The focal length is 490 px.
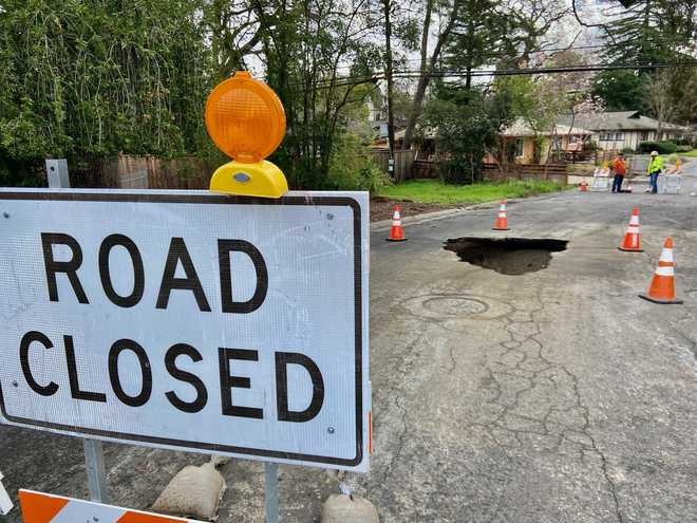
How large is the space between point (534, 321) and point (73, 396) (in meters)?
4.89

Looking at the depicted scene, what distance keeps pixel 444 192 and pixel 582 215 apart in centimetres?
826

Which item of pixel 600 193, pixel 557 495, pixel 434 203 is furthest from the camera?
pixel 600 193

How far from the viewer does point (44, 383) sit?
4.83 ft

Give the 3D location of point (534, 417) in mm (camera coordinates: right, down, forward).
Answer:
(1299, 1090, 3436)

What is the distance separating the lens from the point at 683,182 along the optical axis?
25453mm

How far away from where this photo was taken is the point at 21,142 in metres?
6.44

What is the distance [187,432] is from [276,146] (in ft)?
2.79

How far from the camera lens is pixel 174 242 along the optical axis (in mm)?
1319

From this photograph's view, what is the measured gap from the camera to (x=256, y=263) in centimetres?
128

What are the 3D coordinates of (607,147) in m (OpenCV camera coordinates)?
(32.06, -14.10, 60.94)

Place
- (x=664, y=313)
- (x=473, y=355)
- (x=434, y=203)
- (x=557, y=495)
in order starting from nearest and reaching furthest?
(x=557, y=495) < (x=473, y=355) < (x=664, y=313) < (x=434, y=203)

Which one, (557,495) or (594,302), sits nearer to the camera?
(557,495)

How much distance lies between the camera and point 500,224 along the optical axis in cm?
1181

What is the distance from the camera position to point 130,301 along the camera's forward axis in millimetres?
1367

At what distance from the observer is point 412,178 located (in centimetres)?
2936

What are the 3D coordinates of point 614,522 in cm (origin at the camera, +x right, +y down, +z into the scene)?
(133, 130, 246)

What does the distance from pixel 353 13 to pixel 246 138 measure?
593 inches

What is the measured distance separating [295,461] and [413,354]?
10.9ft

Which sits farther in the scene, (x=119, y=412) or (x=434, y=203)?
(x=434, y=203)

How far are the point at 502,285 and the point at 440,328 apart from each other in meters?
2.04

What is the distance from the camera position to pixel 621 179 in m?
22.3

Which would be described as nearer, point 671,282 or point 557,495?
point 557,495
